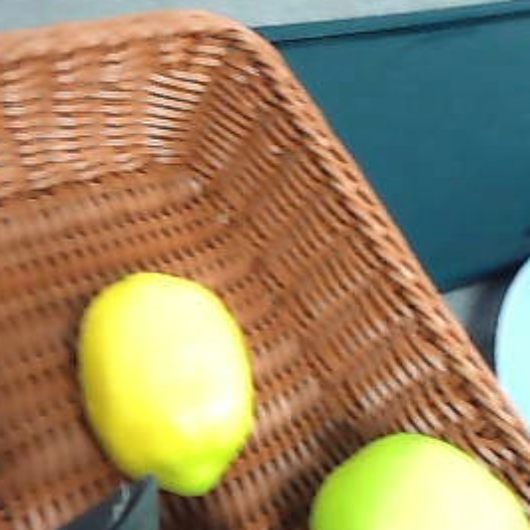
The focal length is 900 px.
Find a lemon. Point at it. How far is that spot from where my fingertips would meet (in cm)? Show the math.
Where the fingertips would meet: pixel (369, 504), depth ≈ 13.3 cm
Lemon: pixel (166, 371), depth ≈ 28.7 cm
Forward = object depth − fingertip depth = 28.7 − 13.3 = 15.4 cm
Right of the fingertips ≈ -6.4 cm
Down from the fingertips ≈ -1.1 cm
Straight-line distance = √(forward² + right² + down²) = √(15.4² + (-6.4)² + (-1.1)²) = 16.7 cm
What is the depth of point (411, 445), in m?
0.296
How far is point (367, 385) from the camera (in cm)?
35.6
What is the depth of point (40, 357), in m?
0.331
